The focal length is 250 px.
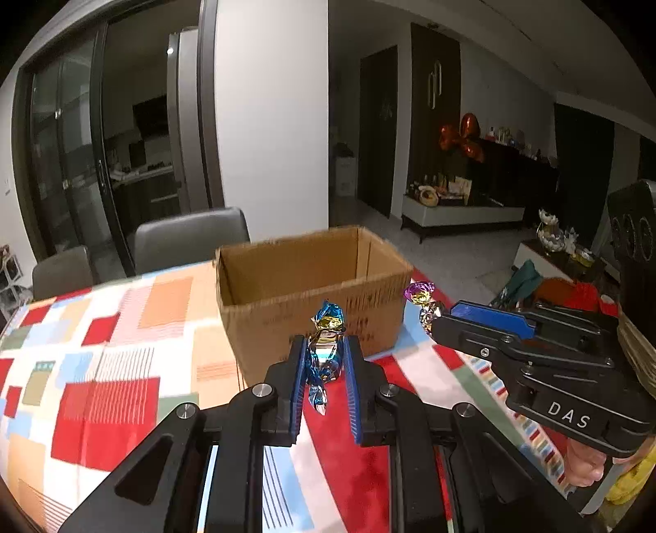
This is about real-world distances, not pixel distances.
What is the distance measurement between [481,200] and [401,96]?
1.467m

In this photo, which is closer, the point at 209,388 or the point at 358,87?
the point at 209,388

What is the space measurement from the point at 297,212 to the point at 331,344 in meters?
1.370

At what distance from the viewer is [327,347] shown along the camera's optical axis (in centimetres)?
12.4

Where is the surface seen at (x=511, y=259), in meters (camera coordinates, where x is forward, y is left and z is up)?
(2.116, -1.954, 0.201)

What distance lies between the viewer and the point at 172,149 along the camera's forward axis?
1.183m

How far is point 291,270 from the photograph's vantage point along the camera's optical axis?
0.404 meters

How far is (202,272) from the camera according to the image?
1.879ft

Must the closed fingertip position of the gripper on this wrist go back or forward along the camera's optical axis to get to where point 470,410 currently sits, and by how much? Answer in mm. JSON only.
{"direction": "back", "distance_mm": 68}

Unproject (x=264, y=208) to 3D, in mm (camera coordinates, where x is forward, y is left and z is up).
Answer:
(1345, 341, 393)

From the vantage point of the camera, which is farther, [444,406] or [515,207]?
[515,207]

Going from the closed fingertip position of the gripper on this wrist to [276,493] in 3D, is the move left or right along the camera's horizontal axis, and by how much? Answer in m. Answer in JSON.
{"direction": "left", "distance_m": 0.054}

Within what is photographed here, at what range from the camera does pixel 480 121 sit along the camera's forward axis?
2087 millimetres

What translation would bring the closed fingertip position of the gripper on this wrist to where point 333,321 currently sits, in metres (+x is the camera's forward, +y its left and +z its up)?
(0.010, -0.005, 0.011)

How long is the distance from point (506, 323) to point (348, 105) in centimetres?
379.1

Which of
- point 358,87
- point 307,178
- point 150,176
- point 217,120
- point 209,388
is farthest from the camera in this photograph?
point 358,87

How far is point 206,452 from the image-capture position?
0.199 ft

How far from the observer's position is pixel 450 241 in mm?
2392

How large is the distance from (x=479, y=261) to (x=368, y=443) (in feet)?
8.121

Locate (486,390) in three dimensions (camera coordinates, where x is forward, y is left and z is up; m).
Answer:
(0.299, -0.246, -0.170)

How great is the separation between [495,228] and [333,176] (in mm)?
2332

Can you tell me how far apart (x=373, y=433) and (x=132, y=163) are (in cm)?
414.3

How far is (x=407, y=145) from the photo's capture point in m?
2.169

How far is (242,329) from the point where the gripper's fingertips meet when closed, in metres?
0.150

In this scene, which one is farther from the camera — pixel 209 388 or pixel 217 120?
pixel 217 120

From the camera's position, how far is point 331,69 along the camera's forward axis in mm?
2534

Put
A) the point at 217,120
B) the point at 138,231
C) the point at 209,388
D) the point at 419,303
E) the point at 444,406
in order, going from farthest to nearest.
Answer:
the point at 217,120, the point at 138,231, the point at 209,388, the point at 444,406, the point at 419,303
